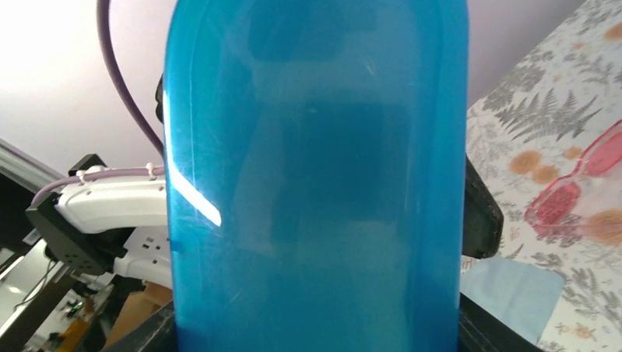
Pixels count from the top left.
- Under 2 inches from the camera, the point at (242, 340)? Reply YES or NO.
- NO
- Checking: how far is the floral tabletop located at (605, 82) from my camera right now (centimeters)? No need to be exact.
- The camera sees the floral tabletop located at (605, 82) at a depth of 44 centimeters.
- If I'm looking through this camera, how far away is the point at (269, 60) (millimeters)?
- The z-distance from the camera to the point at (269, 60) is 66 millimeters.
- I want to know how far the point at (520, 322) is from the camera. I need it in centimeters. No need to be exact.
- The point at (520, 322) sits 34 centimeters from the camera.
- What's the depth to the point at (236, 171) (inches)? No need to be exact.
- The distance between the lens and the point at (236, 171) is 3 inches.
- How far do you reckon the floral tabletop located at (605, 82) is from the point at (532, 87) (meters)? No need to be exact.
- Measured in 3D, the distance from the floral tabletop located at (605, 82) to the point at (532, 87) is 0.10 meters.
